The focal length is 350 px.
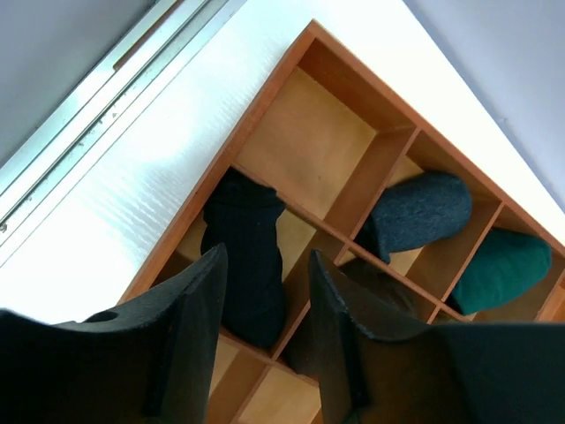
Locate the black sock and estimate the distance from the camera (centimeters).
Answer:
(248, 222), 19.0 centimeters

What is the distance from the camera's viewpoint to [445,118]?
26.6cm

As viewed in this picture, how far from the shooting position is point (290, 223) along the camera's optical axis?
0.784 feet

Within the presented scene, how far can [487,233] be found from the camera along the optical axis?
0.261m

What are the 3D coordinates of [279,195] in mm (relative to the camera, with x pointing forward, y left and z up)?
(197, 1, 11)

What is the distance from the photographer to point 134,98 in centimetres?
22.5

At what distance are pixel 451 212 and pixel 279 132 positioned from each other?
0.415 ft

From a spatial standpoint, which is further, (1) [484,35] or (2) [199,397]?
(1) [484,35]

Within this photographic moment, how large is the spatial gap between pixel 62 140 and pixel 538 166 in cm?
36.4

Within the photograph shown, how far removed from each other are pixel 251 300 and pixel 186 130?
4.45 inches

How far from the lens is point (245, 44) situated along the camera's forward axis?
22.2 cm

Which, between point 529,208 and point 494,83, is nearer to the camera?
point 494,83

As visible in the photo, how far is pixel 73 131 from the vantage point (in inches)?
8.56

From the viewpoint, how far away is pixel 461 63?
0.255m

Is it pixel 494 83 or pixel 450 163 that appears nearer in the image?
pixel 450 163

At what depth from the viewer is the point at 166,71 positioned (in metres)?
0.226

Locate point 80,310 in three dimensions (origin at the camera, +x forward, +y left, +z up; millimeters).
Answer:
(215, 126, -60)

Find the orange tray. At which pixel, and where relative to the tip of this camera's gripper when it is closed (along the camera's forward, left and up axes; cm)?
[240, 132], offset (3.5, 1.6, 6.1)

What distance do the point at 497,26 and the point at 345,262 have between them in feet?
0.603
